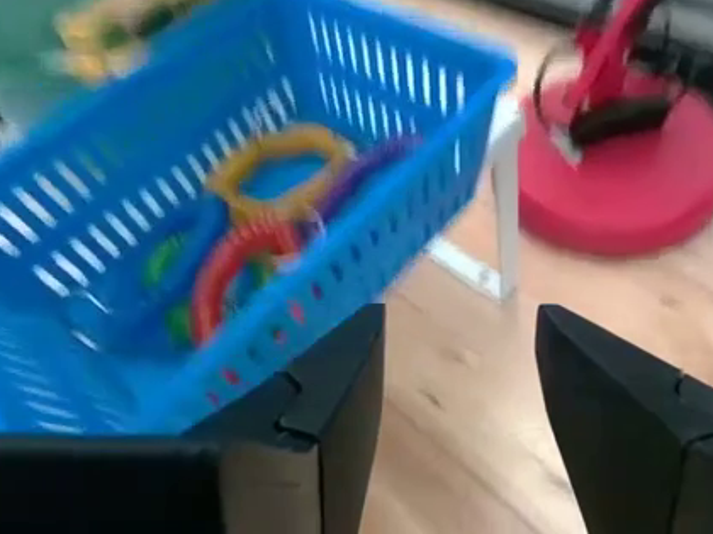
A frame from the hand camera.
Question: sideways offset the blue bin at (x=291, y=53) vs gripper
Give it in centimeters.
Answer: left: 6.1

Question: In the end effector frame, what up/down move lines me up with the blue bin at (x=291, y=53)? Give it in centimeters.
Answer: up: 4.4

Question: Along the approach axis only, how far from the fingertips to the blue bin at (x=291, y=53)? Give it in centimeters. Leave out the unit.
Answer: 14.9

